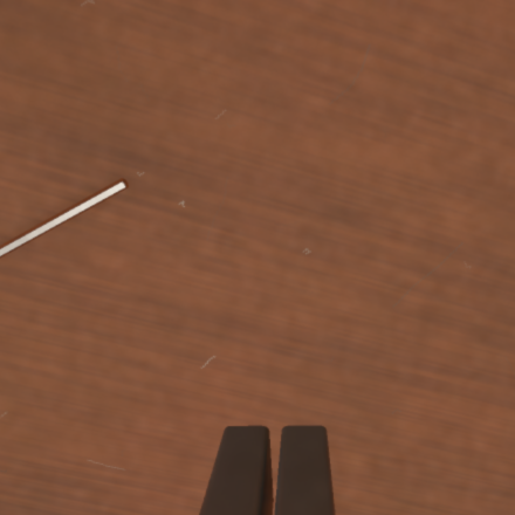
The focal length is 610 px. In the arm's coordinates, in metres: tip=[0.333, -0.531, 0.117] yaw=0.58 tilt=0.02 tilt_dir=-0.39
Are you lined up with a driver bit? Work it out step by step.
Driver bit: pixel (53, 222)
Spot straight below the gripper: (291, 281)
Offset right in the image ≈ -0.071 m
Offset up in the image ≈ 0.023 m
Image right, in the arm's axes = (cos(yaw), sin(yaw)) = (cos(0.58), sin(0.58)) = (0.836, 0.548)
Image up, in the arm's axes = (-sin(yaw), cos(yaw)) = (-0.548, 0.836)
Move = offset right × image right + offset up × image up = -0.071 × (0.836, 0.548) + 0.023 × (-0.548, 0.836) = (-0.072, -0.020) m
Goal = tip + move = (0.333, -0.531) + (-0.072, -0.020) = (0.261, -0.551) m
Length of the move = √((-0.072)² + (-0.020)²) = 0.075 m
Lined up (within 0.02 m)? 0.075 ≥ 0.02, so no
